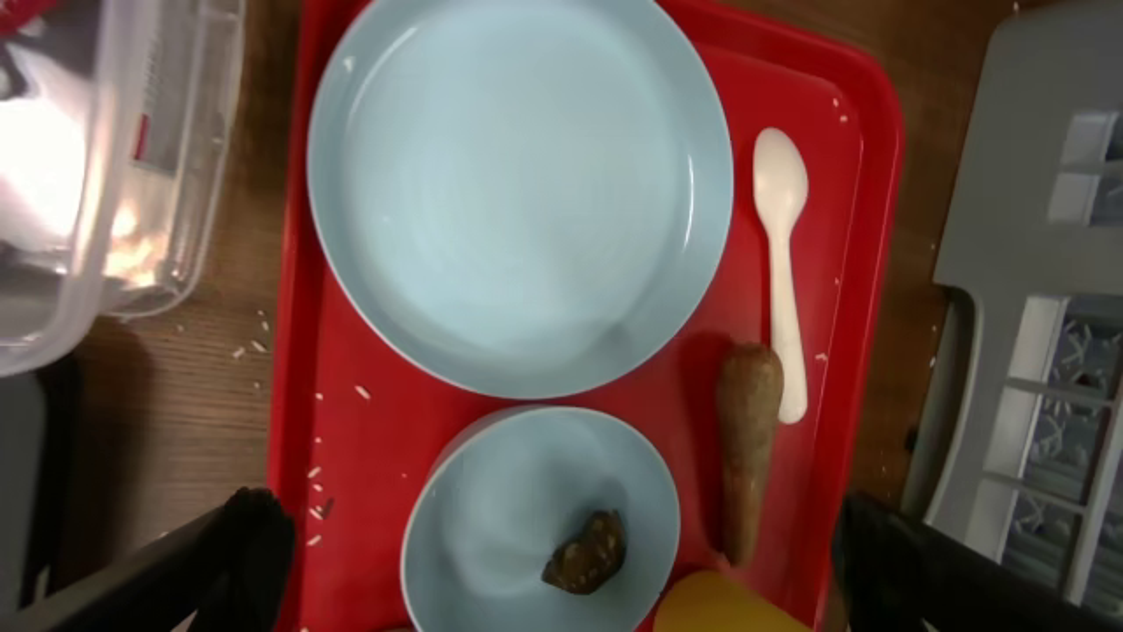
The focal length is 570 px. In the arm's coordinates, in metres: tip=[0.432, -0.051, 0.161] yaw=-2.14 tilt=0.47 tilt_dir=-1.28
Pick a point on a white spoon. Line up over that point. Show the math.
White spoon: at (778, 160)
Where the gripper would land: (444, 359)
Gap right in the picture ≈ 0.170 m
Gap up in the picture ≈ 0.094 m
Picture right, in the arm's axes = (cos(yaw), sin(yaw)) = (cos(-2.14), sin(-2.14)) = (-0.539, -0.842)
Picture up, in the arm's axes = (-sin(yaw), cos(yaw)) = (0.842, -0.539)
Move = gap right × picture right + gap up × picture up = 0.170 × (-0.539, -0.842) + 0.094 × (0.842, -0.539) = (-0.012, -0.194) m
New position = tip + move = (0.432, -0.051) + (-0.012, -0.194) = (0.420, -0.245) m
Length of the move = √((-0.012)² + (-0.194)²) = 0.194 m
Lined up before moving (within 0.02 m)? 0.194 ≥ 0.02, so no
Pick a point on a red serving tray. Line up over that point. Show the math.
Red serving tray: at (801, 85)
Where the gripper would land: (444, 359)
Gap right in the picture ≈ 0.186 m
Gap up in the picture ≈ 0.134 m
Picture right, in the arm's axes = (cos(yaw), sin(yaw)) = (cos(-2.14), sin(-2.14)) = (-0.539, -0.842)
Picture up, in the arm's axes = (-sin(yaw), cos(yaw)) = (0.842, -0.539)
Move = gap right × picture right + gap up × picture up = 0.186 × (-0.539, -0.842) + 0.134 × (0.842, -0.539) = (0.013, -0.229) m
New position = tip + move = (0.432, -0.051) + (0.013, -0.229) = (0.445, -0.280) m
Length of the move = √(0.013² + (-0.229)²) = 0.229 m
Lined up before moving (within 0.02 m)? 0.229 ≥ 0.02, so no
